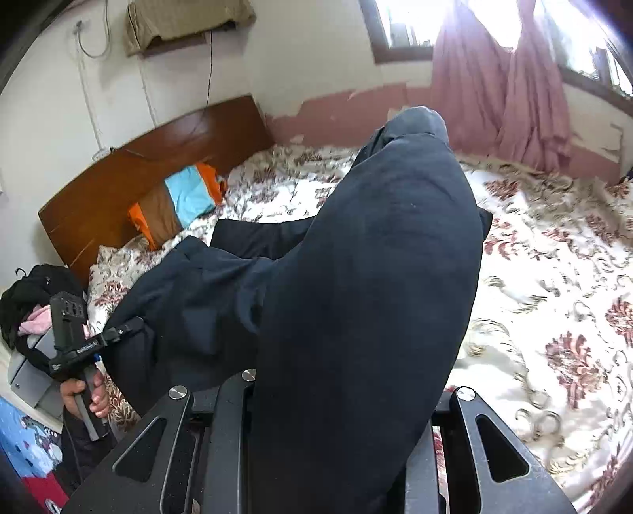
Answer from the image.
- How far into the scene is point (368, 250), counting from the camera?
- roughly 0.07 meters
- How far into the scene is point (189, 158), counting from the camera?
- roughly 1.11 meters
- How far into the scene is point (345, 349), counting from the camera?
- roughly 0.06 meters
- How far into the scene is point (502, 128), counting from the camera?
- roughly 0.64 meters
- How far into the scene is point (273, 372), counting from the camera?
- roughly 0.07 meters
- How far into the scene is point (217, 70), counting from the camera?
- roughly 1.07 meters
